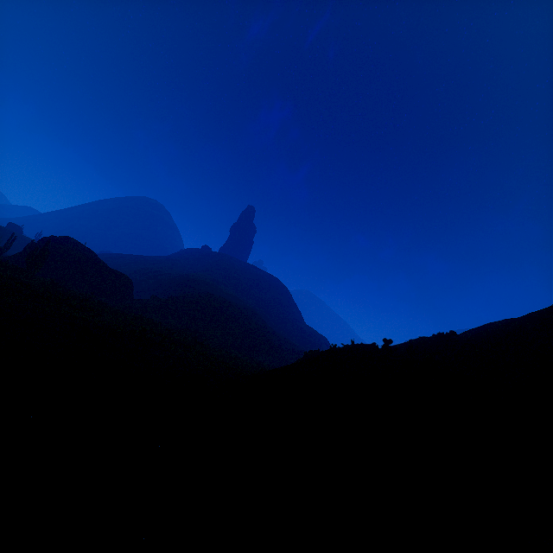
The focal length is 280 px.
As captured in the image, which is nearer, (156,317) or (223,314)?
(156,317)

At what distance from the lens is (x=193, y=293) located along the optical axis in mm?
42594

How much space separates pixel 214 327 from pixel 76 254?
56.3ft

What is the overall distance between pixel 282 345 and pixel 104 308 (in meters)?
31.0

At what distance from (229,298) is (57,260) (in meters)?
28.7

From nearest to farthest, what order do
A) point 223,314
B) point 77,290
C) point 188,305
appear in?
point 77,290
point 188,305
point 223,314

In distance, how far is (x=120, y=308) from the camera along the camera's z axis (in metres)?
25.7

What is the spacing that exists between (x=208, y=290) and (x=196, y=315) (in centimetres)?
1403

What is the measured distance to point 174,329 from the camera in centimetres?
2503

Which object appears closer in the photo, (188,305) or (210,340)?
(210,340)

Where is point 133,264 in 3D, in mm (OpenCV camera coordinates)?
(-34458, -2811, 66625)

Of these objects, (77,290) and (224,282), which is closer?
(77,290)

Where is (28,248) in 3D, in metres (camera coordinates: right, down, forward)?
(-26.01, -2.94, 28.95)

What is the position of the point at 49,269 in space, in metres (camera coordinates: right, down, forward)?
(-23.08, -0.75, 28.14)

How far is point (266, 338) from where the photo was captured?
41156mm

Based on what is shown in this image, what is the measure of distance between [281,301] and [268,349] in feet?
126

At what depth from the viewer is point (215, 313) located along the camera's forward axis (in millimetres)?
37844

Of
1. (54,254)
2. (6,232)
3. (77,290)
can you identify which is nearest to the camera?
(77,290)

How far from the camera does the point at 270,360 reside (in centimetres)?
3647

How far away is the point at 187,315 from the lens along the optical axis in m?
33.9

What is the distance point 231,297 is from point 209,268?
67.2 feet

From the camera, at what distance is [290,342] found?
2058 inches

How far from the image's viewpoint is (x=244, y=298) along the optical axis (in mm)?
63969
